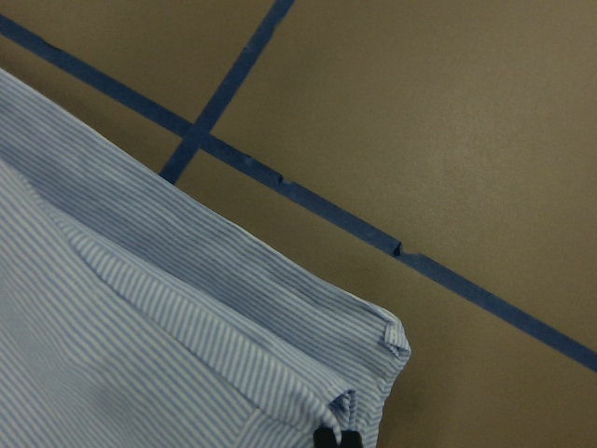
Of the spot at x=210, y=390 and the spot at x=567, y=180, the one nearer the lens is the spot at x=210, y=390.
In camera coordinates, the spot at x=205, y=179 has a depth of twenty-three centimetres.
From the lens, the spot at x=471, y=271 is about twenty-three centimetres away.
